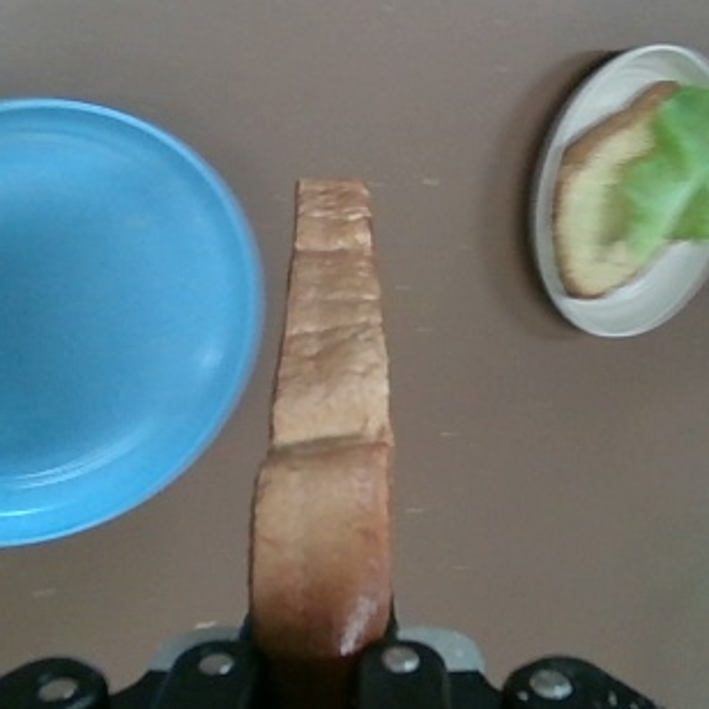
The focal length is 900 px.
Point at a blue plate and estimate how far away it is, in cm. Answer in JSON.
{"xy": [12, 334], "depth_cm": 39.2}
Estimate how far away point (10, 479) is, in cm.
40.2
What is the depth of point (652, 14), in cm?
60.2
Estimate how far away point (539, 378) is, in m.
0.621
